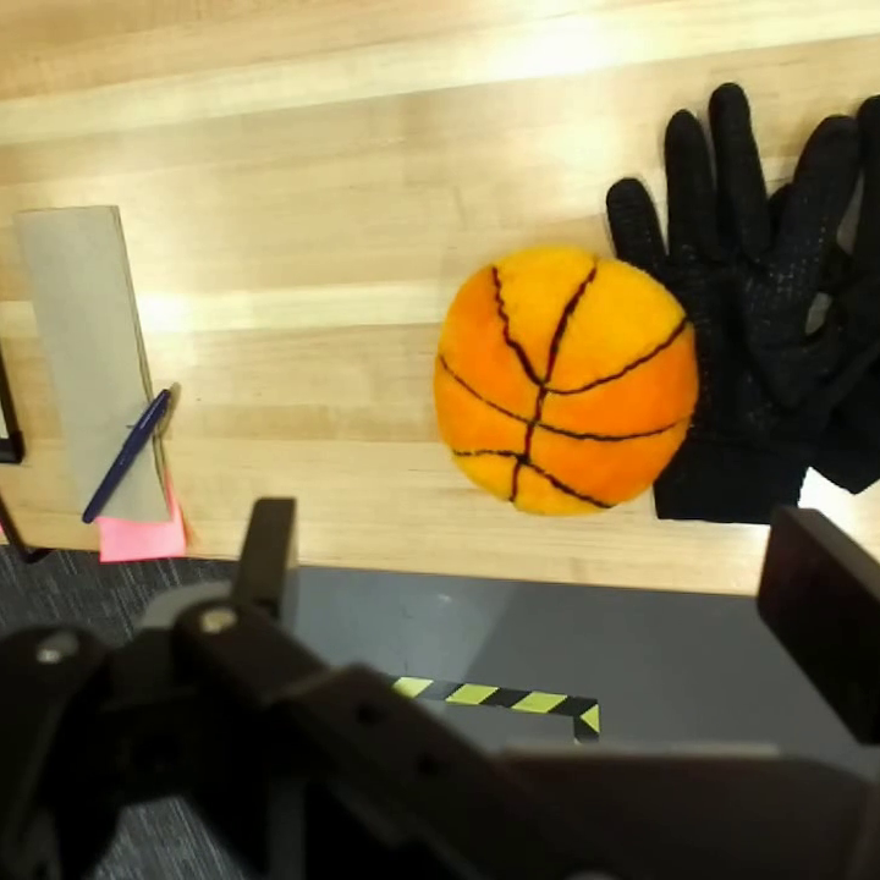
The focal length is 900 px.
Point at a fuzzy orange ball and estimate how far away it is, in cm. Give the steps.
Pixel: (567, 380)
Opposite edges: (438, 346), (688, 420)
Span in the image = √((688 − 438)² + (420 − 346)²) = 261 px
Actual span ≈ 12.6 cm
Distance from the camera = focal length × actual span ÷ span in the image = 900 × 12.6 ÷ 261 = 43.4 cm
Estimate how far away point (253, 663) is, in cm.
10.6
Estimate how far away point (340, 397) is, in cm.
57.6
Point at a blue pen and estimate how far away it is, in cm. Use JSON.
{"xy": [149, 419], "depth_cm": 61.4}
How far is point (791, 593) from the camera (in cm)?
15.1
